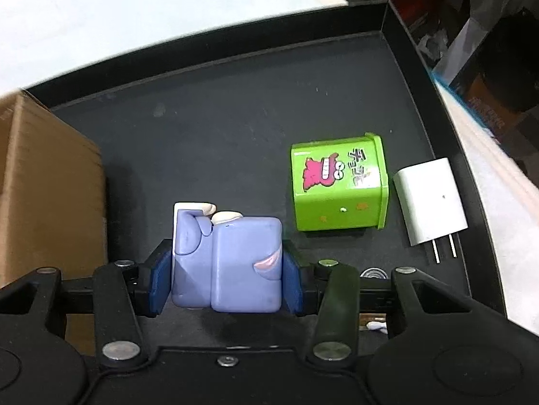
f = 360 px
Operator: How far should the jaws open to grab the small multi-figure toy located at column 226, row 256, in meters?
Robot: About 0.037 m.
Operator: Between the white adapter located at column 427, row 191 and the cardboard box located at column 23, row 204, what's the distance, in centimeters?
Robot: About 20.2 cm.
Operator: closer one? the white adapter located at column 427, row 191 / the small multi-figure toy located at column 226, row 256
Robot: The small multi-figure toy.
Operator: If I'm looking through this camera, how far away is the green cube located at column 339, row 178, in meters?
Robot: About 0.164 m.
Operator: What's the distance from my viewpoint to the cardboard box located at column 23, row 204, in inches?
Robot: About 5.3 in.
